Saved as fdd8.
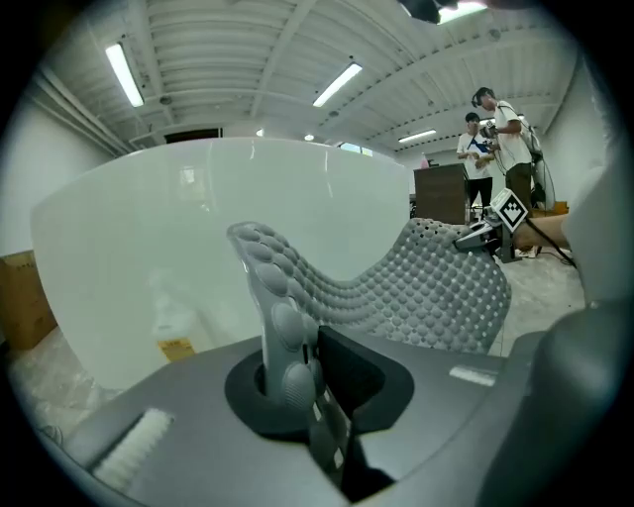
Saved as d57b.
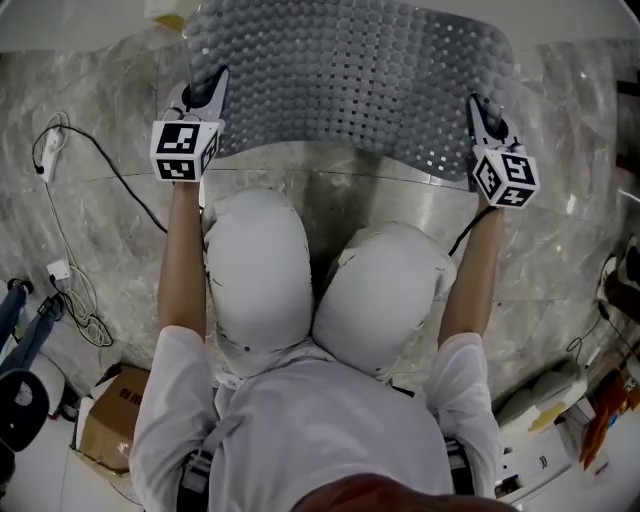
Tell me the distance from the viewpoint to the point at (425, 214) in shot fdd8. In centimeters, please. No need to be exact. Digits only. 119
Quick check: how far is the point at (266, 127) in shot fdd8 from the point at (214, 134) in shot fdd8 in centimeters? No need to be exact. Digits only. 128
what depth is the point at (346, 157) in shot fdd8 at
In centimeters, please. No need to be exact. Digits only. 41
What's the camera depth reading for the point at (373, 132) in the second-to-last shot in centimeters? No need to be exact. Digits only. 373
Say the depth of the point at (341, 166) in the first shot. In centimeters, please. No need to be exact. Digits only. 41
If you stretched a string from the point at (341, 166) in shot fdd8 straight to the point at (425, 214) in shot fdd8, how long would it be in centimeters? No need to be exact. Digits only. 122
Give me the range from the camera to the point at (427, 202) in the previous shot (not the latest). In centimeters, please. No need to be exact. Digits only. 115
